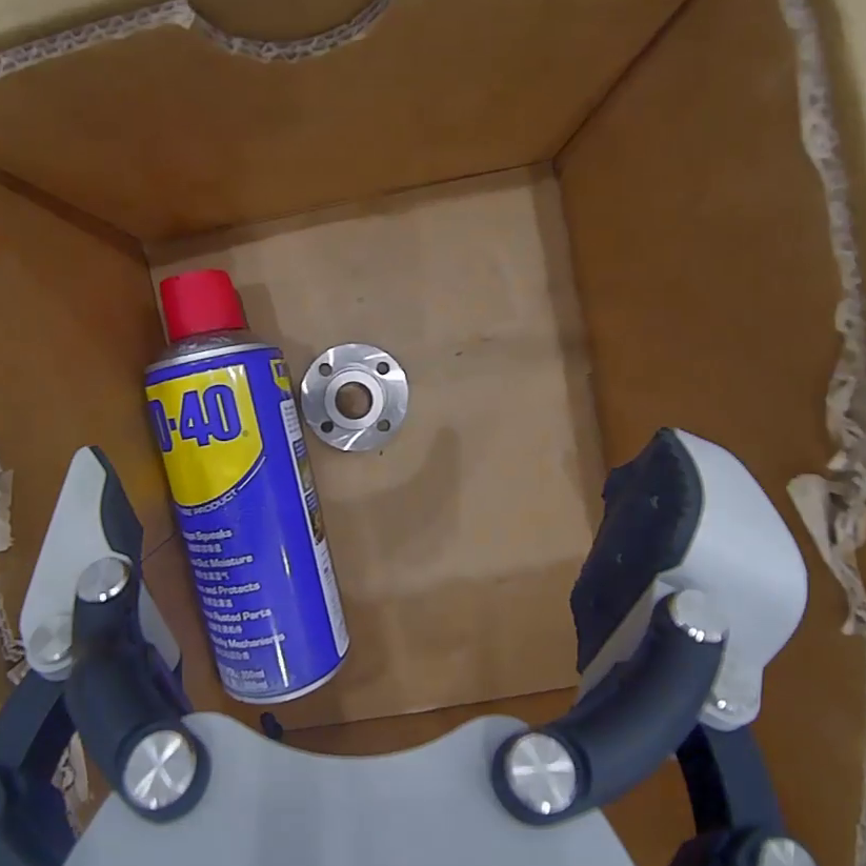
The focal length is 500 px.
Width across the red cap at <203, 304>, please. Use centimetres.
Maybe 3.3 centimetres.
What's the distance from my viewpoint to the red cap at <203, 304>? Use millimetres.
218 millimetres, roughly.
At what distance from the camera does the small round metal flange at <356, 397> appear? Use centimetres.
It's about 26.2 centimetres away.
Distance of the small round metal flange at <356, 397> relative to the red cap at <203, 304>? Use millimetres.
They're about 87 millimetres apart.
